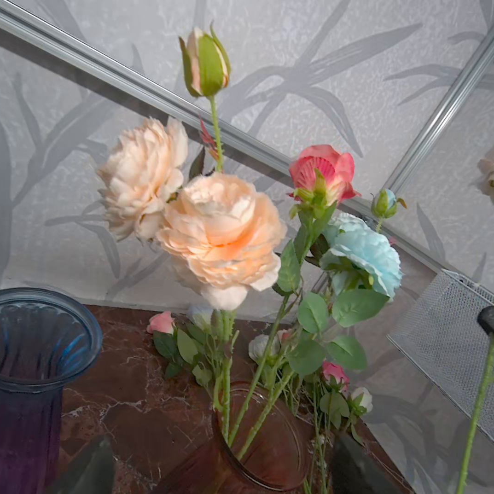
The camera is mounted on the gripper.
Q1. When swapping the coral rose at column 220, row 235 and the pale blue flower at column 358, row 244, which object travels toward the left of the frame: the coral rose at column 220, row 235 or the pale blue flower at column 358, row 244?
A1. the pale blue flower

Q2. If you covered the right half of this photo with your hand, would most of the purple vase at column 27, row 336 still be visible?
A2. yes

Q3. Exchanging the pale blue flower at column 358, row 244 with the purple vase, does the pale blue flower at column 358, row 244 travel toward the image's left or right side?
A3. left

